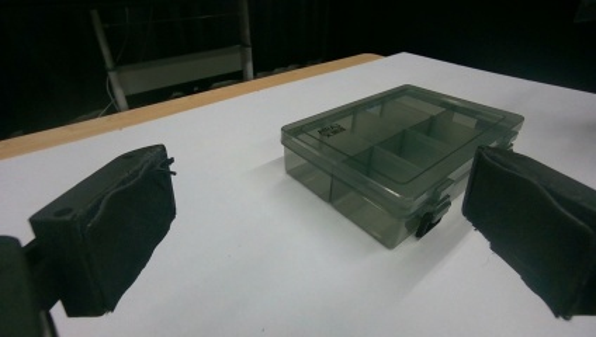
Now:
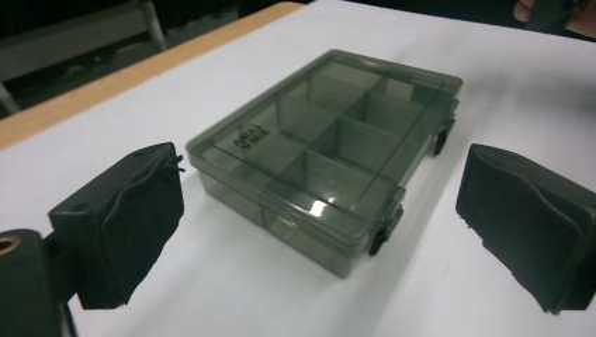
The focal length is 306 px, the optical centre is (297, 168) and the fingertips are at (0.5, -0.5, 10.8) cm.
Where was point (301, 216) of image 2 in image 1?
[364, 182]
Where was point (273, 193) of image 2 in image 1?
[345, 164]
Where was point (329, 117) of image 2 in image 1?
[397, 128]
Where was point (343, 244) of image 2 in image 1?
[395, 206]
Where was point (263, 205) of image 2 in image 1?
[334, 176]
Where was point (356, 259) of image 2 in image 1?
[404, 231]
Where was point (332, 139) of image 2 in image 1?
[397, 144]
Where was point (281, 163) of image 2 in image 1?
[354, 150]
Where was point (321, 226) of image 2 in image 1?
[379, 190]
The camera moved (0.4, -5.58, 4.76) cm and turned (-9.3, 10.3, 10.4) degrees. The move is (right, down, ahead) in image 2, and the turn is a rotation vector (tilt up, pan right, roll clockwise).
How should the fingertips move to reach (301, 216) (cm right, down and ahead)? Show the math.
Match in image 1: (364, 182)
Lens distortion: small
Without the rotation = (364, 182) rotated by (9.3, -10.3, -10.4) degrees = (305, 125)
Disparity in y = 125 - 216 = -91 px
Pixels from centre = 125 - 168 = -43 px
Depth = (focal length * move down - pixels from centre * move ahead) / disparity = (306 * (-5.58) - (-43) * 4.76) / (-91) = (-1707.48 - (-204.68)) / (-91) = -1502.8 / (-91) = 16.5 cm
Right of the camera = (x - centre x) * depth / focal length = (301 - 297) * 16.5 / 306 = 0.2 cm
Down from the camera = (y - centre y) * depth / focal length = (216 - 168) * 16.5 / 306 = 2.6 cm
From the fingertips = (right, down, depth) - fingertips = (0.2, 2.6, 16.5) - (0.5, -0.5, 10.8) = (-0.3, 3.1, 5.7) cm
Between the fingers? no
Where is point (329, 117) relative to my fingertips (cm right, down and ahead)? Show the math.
Match in image 1: (397, 128)
Lens distortion: small
Without the rotation = (397, 128) rotated by (9.3, -10.3, -10.4) degrees = (329, 66)
Disparity in y = 66 - 117 = -51 px
Pixels from centre = 66 - 168 = -102 px
Depth = (focal length * move down - pixels from centre * move ahead) / disparity = (306 * (-5.58) - (-102) * 4.76) / (-51) = (-1707.48 - (-485.52)) / (-51) = -1221.96 / (-51) = 24.0 cm
Right of the camera = (x - centre x) * depth / focal length = (329 - 297) * 24.0 / 306 = 2.5 cm
Down from the camera = (y - centre y) * depth / focal length = (117 - 168) * 24.0 / 306 = -4.0 cm
From the fingertips = (right, down, depth) - fingertips = (2.5, -4.0, 24.0) - (0.5, -0.5, 10.8) = (2.0, -3.5, 13.2) cm
Between the fingers? no
